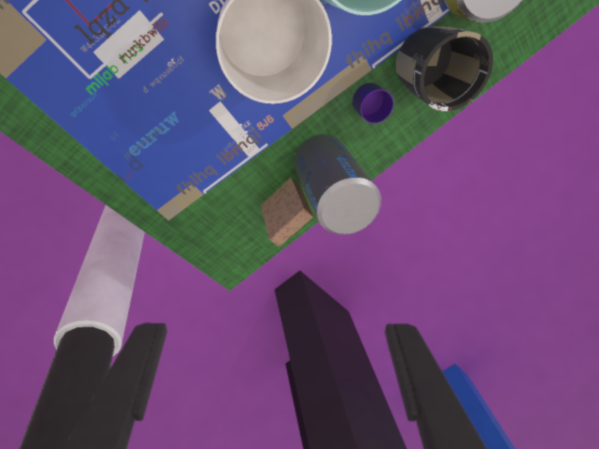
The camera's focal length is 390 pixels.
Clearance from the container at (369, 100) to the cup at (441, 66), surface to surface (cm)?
2

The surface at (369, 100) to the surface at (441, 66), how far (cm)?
9

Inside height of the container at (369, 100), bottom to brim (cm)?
3

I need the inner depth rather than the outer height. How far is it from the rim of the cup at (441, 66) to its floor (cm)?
6

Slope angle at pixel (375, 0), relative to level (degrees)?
88

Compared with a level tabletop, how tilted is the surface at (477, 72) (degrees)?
89

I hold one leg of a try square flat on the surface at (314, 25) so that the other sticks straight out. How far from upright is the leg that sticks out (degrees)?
87

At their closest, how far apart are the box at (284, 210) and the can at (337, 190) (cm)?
1

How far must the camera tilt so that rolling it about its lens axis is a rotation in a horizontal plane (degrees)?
36

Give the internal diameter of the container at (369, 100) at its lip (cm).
4

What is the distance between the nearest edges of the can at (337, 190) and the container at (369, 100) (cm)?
4

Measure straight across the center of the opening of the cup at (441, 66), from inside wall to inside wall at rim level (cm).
7

